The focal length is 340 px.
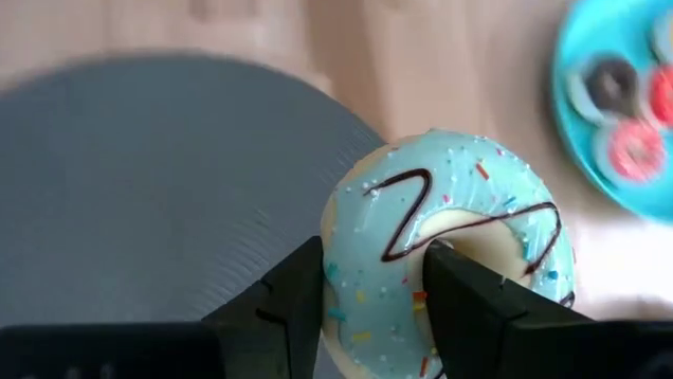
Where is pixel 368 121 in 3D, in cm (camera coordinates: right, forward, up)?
(2.3, 24.5, 4.9)

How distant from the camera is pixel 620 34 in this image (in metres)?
0.270

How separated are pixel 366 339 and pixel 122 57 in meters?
0.236

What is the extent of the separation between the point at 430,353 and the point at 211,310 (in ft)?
0.545

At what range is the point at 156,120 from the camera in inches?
8.85

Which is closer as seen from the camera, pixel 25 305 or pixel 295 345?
pixel 295 345

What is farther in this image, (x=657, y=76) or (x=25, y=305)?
(x=657, y=76)

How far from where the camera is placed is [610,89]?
251mm

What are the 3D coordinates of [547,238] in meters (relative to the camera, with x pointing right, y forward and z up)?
(0.064, 0.102, -0.015)

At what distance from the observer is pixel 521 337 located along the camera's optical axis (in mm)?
53

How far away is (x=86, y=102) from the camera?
0.220m

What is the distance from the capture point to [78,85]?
0.724 ft

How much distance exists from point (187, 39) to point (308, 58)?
0.082 metres

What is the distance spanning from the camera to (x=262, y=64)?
9.38 inches

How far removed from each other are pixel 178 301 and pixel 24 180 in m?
0.119

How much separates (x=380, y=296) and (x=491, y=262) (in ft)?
0.124

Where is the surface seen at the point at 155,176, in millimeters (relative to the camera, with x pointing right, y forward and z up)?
(-117, 222, 8)

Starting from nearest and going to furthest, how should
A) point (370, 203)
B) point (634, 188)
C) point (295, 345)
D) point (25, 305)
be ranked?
1. point (295, 345)
2. point (370, 203)
3. point (25, 305)
4. point (634, 188)

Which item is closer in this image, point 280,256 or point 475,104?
point 280,256

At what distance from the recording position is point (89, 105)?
8.67 inches

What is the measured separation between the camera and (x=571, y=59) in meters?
0.258

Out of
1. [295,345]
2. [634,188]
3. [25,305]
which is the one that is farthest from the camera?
[634,188]

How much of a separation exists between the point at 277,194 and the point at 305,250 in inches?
5.63
